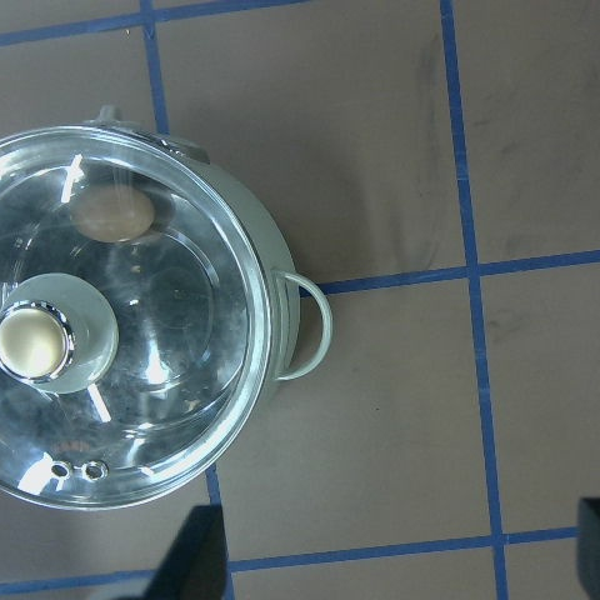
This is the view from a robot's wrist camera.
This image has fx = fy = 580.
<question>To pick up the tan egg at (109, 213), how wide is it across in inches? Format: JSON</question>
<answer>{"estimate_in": 1.6}</answer>
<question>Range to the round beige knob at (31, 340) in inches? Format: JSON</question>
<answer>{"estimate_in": 11.8}</answer>
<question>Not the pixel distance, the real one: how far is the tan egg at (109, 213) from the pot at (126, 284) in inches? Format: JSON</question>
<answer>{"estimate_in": 2.2}</answer>
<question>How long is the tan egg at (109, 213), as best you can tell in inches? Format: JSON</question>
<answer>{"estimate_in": 2.4}</answer>
